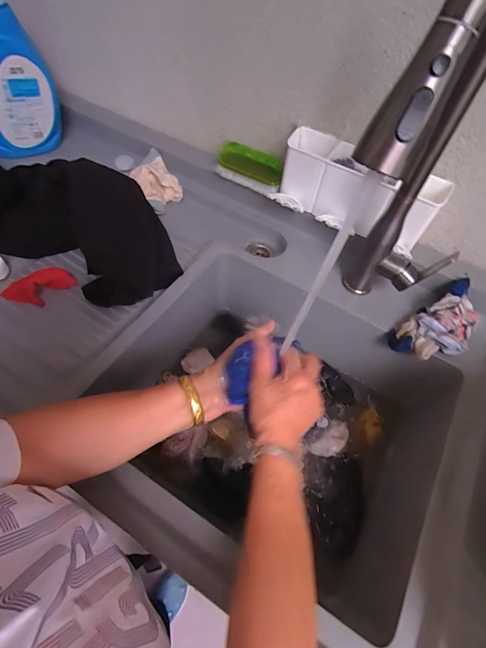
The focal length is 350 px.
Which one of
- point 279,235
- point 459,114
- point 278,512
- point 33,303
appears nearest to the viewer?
point 278,512

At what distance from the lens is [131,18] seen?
782mm

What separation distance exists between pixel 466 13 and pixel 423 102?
49mm

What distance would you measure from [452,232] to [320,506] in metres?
0.498

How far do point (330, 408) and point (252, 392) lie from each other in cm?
30.5

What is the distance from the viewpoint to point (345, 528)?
50.2 cm

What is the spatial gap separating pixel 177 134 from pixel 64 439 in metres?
0.759

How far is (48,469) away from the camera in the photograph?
325 millimetres

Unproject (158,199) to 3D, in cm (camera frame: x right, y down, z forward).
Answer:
(-17.2, -25.1, 71.1)

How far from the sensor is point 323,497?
537mm

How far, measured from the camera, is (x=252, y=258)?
67.6 cm

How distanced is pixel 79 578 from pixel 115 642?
51mm

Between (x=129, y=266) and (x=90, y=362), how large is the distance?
0.627 feet

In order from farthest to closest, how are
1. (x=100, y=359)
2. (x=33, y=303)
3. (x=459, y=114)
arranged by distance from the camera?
1. (x=33, y=303)
2. (x=100, y=359)
3. (x=459, y=114)

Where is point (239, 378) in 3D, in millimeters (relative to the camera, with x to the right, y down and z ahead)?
(-5, 63, 395)

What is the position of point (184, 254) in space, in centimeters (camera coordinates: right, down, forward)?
(-11.1, -13.0, 65.8)

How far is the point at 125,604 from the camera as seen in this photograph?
0.246m

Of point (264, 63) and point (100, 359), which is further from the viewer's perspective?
point (264, 63)

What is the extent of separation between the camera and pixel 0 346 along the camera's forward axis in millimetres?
503

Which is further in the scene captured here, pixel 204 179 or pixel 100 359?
pixel 204 179

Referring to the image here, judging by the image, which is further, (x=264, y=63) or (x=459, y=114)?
(x=264, y=63)

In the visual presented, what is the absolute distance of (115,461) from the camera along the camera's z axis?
0.365m

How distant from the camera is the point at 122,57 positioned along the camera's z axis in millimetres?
967
